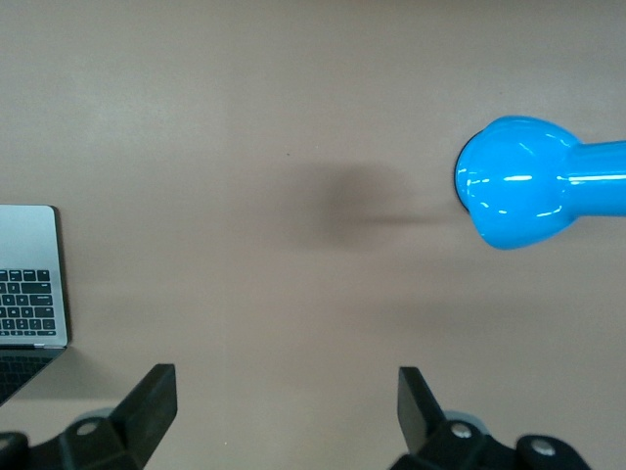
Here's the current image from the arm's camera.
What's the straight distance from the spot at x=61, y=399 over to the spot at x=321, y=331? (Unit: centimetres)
About 41.7 centimetres.
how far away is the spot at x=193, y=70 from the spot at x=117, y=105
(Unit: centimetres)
11.4 centimetres
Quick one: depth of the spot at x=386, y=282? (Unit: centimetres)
It's 57.0 centimetres away.
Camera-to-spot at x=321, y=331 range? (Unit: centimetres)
I'd estimate 57.9 centimetres.
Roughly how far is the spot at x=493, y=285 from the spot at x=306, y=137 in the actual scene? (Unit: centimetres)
Close to 35.9 centimetres.
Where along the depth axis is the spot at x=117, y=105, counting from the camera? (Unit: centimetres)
Somewhere near 51.3 centimetres.
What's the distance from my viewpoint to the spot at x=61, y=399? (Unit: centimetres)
58.1 centimetres from the camera.
